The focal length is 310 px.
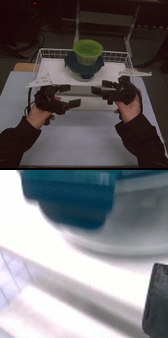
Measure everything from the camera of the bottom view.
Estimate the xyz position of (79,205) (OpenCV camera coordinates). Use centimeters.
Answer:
(-0.3, -2.2, 14.4)

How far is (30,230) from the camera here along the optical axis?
0.231 meters

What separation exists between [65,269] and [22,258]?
0.124ft

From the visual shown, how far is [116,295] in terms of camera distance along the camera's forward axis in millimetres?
173

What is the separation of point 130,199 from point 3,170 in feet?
0.669

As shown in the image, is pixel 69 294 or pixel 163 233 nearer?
pixel 163 233

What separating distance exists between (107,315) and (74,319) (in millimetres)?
40

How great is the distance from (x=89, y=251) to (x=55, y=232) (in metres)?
0.035

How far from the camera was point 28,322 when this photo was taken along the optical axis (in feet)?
1.315

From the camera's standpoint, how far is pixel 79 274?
0.189 metres

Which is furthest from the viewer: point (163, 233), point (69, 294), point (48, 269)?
point (69, 294)

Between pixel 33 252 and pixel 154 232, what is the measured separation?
0.260ft

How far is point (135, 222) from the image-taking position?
16.9 cm

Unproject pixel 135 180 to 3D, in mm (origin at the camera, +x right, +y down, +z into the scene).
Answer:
(19, -29, 133)

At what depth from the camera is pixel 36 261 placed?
0.674 ft

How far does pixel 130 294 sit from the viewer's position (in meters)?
0.172

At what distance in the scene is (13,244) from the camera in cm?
22.4

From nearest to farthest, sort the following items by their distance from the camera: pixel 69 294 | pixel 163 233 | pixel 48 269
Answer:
pixel 163 233
pixel 48 269
pixel 69 294

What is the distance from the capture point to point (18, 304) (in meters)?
0.427

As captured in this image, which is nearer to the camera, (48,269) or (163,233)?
(163,233)

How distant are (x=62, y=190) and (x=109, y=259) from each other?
0.210 feet

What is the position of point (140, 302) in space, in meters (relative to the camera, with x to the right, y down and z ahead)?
(0.027, 0.025, 0.167)
